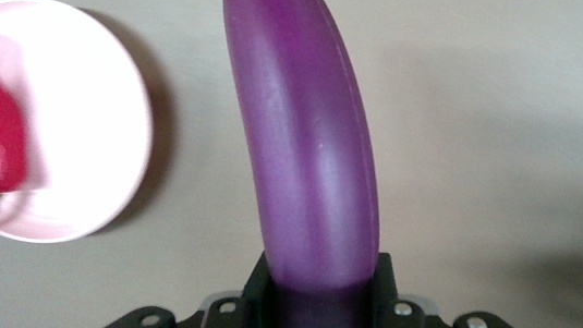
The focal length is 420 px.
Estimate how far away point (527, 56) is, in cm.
32.4
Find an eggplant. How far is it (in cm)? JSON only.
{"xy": [306, 149], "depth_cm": 11.7}
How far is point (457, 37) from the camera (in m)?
0.33
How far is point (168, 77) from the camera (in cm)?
34.9
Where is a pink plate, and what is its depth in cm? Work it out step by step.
Location: (76, 129)
Endpoints: (76, 9), (76, 238)
Apparent size = 238 - 9 = 229 px
Physical size ≈ 18.4 cm
Distance = focal length * physical size / apparent size = 420 * 18.4 / 229 = 33.7 cm
